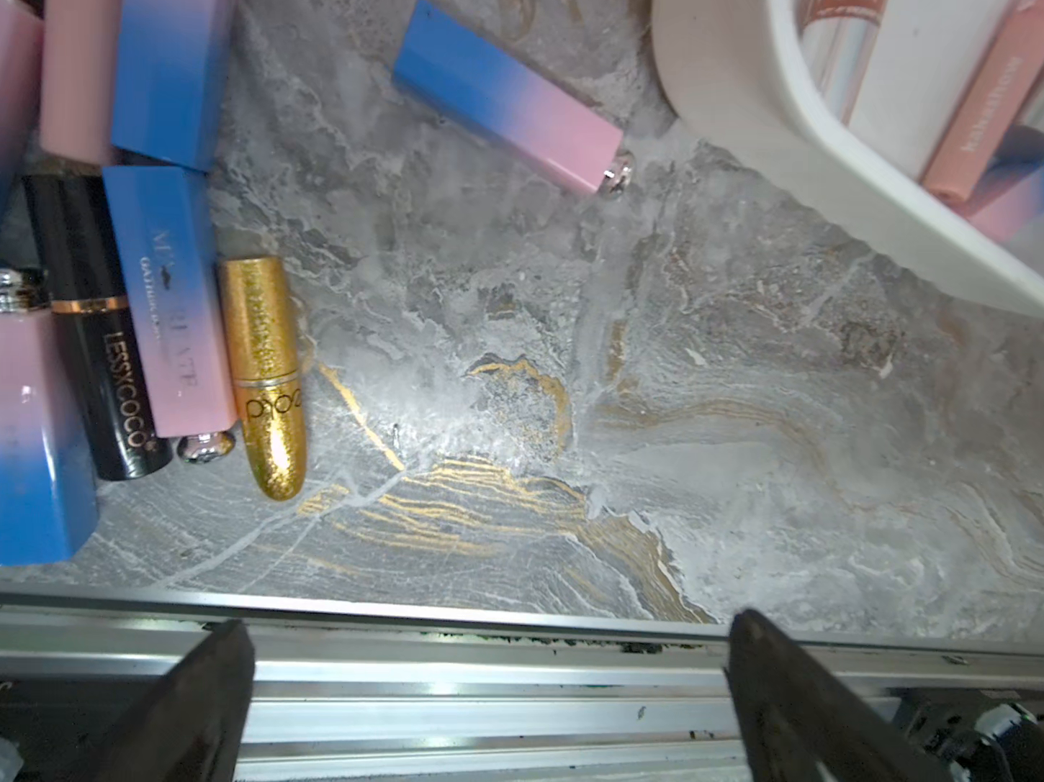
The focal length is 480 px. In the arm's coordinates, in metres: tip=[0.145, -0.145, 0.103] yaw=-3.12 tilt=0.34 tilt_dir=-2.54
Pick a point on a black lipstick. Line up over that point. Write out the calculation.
Black lipstick: at (92, 337)
Going straight down, the gripper lands at: (421, 435)
Offset right in the picture ~ -0.088 m
Offset up in the picture ~ 0.045 m
Picture right, in the arm's axes = (cos(yaw), sin(yaw)) = (cos(-3.12), sin(-3.12)) = (-1.000, -0.022)
Picture up, in the arm's axes = (-sin(yaw), cos(yaw)) = (0.022, -1.000)
Move = offset right * picture right + offset up * picture up = -0.088 * (-1.000, -0.022) + 0.045 * (0.022, -1.000) = (0.089, -0.043) m
Goal = tip + move = (0.145, -0.145) + (0.089, -0.043) = (0.234, -0.188) m
Length of the move = sqrt(0.089**2 + (-0.043)**2) = 0.099 m
Lined up to begin with (within 0.02 m)? 0.099 >= 0.02, so no
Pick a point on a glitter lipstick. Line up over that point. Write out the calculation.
Glitter lipstick: at (264, 375)
Going straight down, the gripper lands at: (421, 435)
Offset right in the picture ~ -0.047 m
Offset up in the picture ~ 0.031 m
Picture right, in the arm's axes = (cos(yaw), sin(yaw)) = (cos(-3.12), sin(-3.12)) = (-1.000, -0.022)
Picture up, in the arm's axes = (-sin(yaw), cos(yaw)) = (0.022, -1.000)
Move = offset right * picture right + offset up * picture up = -0.047 * (-1.000, -0.022) + 0.031 * (0.022, -1.000) = (0.048, -0.030) m
Goal = tip + move = (0.145, -0.145) + (0.048, -0.030) = (0.193, -0.175) m
Length of the move = sqrt(0.048**2 + (-0.030)**2) = 0.057 m
Lined up to begin with (within 0.02 m)? 0.057 >= 0.02, so no
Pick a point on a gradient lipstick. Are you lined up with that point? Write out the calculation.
Gradient lipstick: at (508, 94)
Going straight down, the gripper lands at: (421, 435)
Offset right in the picture ~ 0.027 m
Offset up in the picture ~ 0.104 m
Picture right, in the arm's axes = (cos(yaw), sin(yaw)) = (cos(-3.12), sin(-3.12)) = (-1.000, -0.022)
Picture up, in the arm's axes = (-sin(yaw), cos(yaw)) = (0.022, -1.000)
Move = offset right * picture right + offset up * picture up = 0.027 * (-1.000, -0.022) + 0.104 * (0.022, -1.000) = (-0.025, -0.105) m
Goal = tip + move = (0.145, -0.145) + (-0.025, -0.105) = (0.120, -0.250) m
Length of the move = sqrt((-0.025)**2 + (-0.105)**2) = 0.108 m
Lined up (within 0.02 m)? 0.108 >= 0.02, so no
